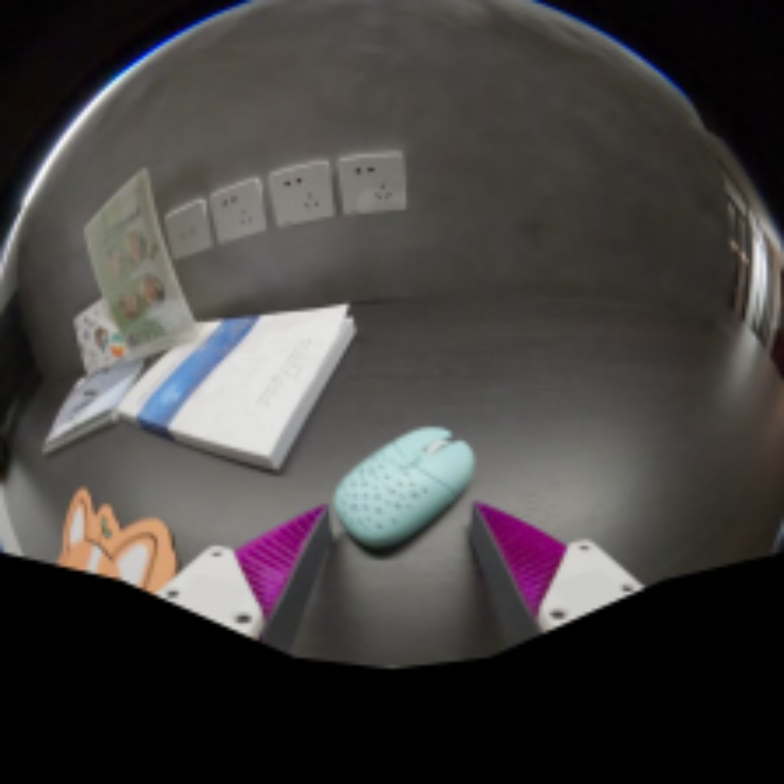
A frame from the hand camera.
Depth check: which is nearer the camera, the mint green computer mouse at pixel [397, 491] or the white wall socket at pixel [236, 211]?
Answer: the mint green computer mouse
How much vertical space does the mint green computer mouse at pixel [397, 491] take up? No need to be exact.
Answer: 3 centimetres
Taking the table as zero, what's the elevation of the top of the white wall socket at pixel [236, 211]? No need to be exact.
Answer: 23 centimetres
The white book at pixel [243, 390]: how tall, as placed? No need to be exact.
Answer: 3 centimetres
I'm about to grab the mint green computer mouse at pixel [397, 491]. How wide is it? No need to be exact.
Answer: 6 centimetres
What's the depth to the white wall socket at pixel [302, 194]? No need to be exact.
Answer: 35 centimetres
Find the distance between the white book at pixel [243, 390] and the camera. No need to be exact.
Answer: 29 centimetres
